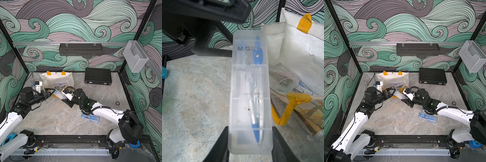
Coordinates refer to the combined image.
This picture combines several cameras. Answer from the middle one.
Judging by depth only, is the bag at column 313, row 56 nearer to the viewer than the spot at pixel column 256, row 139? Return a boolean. False
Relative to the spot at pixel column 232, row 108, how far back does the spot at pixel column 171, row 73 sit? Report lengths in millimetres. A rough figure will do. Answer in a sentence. Relative to the spot at pixel column 232, row 108, the spot at pixel column 171, row 73 is further back by 337 millimetres.
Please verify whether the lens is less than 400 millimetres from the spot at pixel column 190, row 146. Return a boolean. True
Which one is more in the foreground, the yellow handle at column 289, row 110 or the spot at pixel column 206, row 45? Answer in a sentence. Out of the yellow handle at column 289, row 110 and the spot at pixel column 206, row 45, closest to the camera is the spot at pixel column 206, row 45.
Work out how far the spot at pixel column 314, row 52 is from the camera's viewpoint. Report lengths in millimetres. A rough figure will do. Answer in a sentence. The spot at pixel column 314, row 52 sits 231 millimetres from the camera.
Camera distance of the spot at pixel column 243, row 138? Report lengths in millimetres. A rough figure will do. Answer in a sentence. By my estimate, the spot at pixel column 243, row 138 is 83 millimetres from the camera.
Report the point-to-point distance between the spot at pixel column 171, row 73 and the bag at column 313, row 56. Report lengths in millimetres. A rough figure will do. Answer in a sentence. The actual distance between the spot at pixel column 171, row 73 and the bag at column 313, row 56 is close to 547 millimetres.
